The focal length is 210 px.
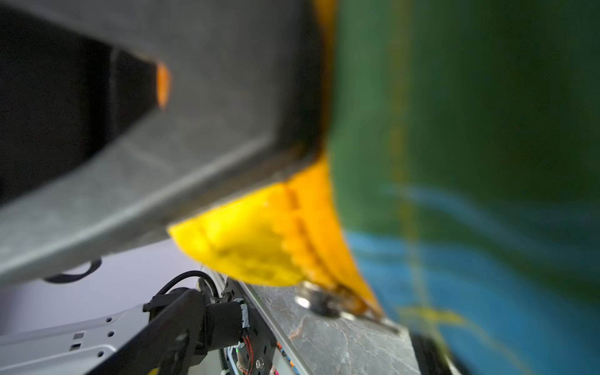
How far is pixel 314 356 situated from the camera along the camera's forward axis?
0.805 ft

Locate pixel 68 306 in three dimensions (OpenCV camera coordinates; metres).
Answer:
(-0.519, 0.260, 0.465)

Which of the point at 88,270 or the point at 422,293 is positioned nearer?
the point at 422,293

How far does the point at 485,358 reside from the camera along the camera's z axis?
0.113ft

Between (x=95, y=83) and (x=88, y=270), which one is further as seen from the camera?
(x=88, y=270)

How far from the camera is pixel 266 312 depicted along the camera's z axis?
0.34 m

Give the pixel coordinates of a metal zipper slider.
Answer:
(319, 302)

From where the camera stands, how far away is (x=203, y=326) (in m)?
0.30

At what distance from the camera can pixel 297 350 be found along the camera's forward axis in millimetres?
268

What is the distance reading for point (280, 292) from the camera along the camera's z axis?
320 millimetres

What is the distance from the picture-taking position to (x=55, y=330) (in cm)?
24.2

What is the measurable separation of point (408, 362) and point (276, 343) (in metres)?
0.20

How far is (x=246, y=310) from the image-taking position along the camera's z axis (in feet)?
1.18

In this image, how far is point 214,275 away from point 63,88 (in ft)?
1.83

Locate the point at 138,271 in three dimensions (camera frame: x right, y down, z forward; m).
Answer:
(-0.424, 0.219, 0.542)

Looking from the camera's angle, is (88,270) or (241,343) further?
(88,270)

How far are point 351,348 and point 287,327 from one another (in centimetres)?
11.1
